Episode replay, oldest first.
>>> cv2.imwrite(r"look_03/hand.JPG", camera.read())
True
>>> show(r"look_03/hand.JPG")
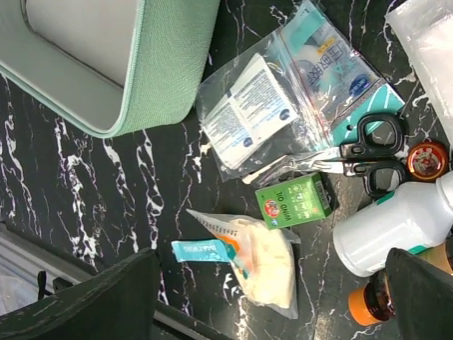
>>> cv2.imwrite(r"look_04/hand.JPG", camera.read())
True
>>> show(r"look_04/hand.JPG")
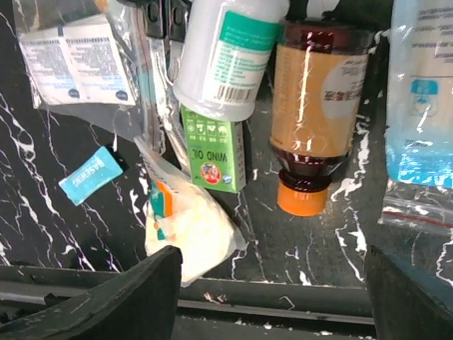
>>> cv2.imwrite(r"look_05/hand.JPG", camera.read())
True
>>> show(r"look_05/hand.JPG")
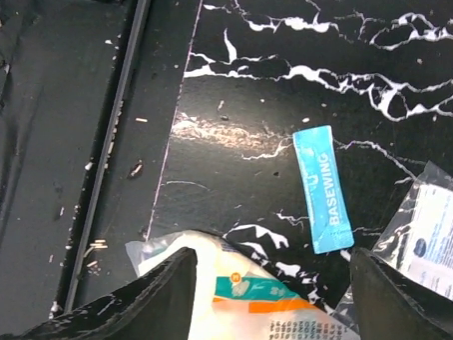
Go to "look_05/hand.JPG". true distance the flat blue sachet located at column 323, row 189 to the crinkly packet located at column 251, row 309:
8.3 cm
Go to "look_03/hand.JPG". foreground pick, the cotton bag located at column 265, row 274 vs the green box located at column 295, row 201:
The green box
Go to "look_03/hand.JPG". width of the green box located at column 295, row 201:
3.6 cm
